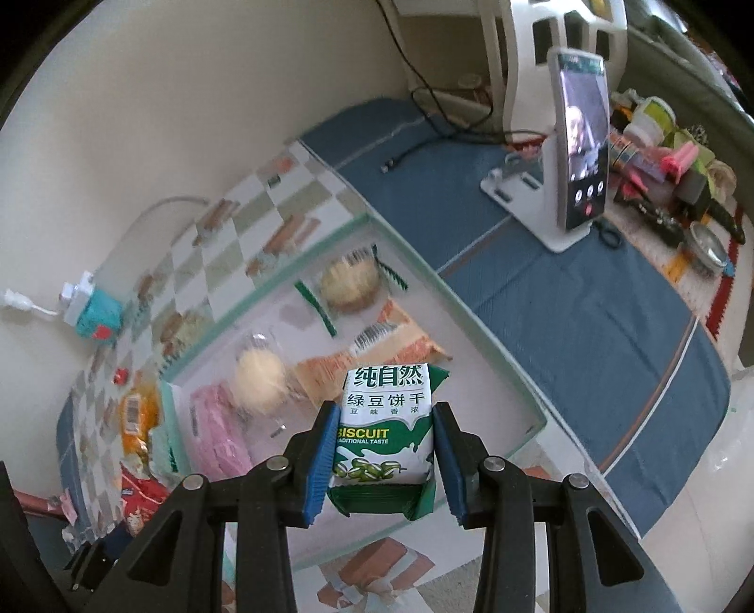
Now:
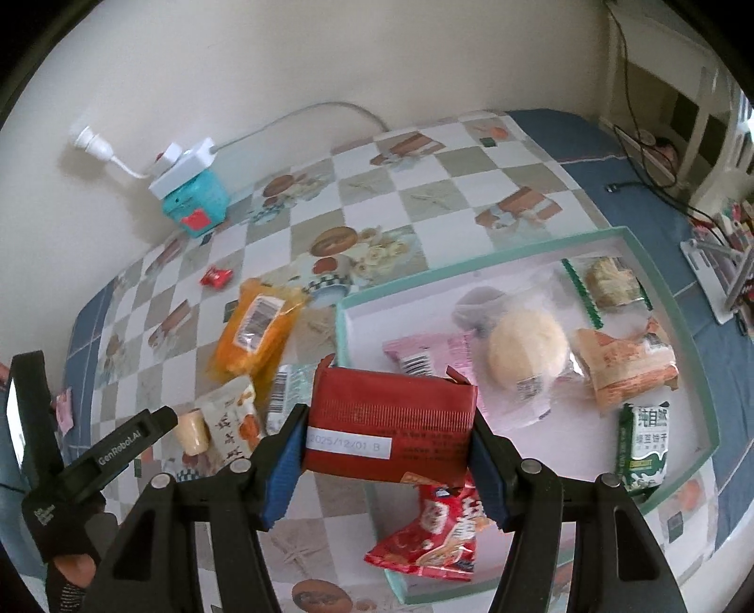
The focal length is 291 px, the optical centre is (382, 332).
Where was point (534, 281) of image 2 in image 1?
[280, 313]
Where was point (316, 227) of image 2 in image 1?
[162, 319]
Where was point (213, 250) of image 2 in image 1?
[118, 353]
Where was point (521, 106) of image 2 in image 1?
[323, 117]
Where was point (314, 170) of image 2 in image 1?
[162, 266]
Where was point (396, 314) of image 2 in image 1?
[199, 375]
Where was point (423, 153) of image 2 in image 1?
[225, 219]
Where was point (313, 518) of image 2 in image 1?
hidden
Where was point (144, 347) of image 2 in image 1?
[98, 439]
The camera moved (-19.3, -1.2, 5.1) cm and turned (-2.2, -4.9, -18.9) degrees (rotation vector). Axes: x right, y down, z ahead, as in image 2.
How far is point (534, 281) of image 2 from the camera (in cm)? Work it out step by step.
Match in image 1: (280, 313)
Lens distortion: too large to triangulate
Depth ≈ 22.4 cm
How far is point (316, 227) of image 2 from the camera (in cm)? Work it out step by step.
Match in image 1: (162, 319)
Lens distortion: too large to triangulate
Depth ≈ 30.9 cm
